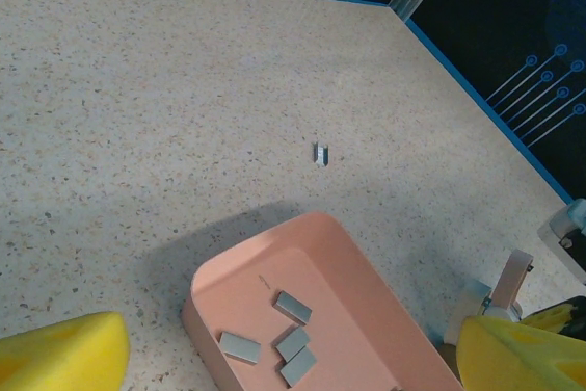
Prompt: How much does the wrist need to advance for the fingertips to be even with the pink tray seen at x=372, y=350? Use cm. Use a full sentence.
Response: Along where the gripper points, the separation between its tips and the pink tray seen at x=372, y=350 is 14.7 centimeters.

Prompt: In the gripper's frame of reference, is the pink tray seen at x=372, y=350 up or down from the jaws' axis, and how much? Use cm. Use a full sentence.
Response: The gripper's vertical error to the pink tray seen at x=372, y=350, expressed in its own frame, is 17.1 centimeters down.

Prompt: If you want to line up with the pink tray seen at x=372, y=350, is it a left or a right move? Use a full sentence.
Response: From the hand's current position, the pink tray seen at x=372, y=350 is to the right.

